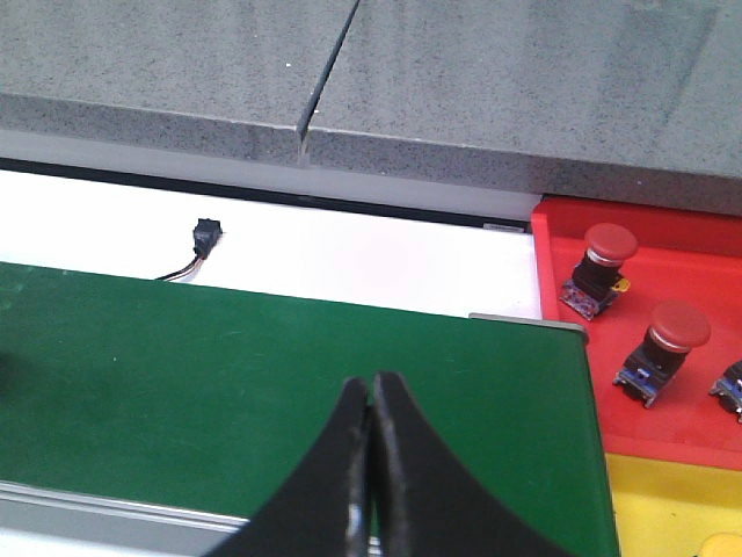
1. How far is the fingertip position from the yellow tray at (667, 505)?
33.7 centimetres
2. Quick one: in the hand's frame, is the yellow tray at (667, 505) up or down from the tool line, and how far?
down: 20.1 centimetres
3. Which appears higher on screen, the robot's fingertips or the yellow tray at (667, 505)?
the robot's fingertips
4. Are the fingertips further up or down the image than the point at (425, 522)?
up
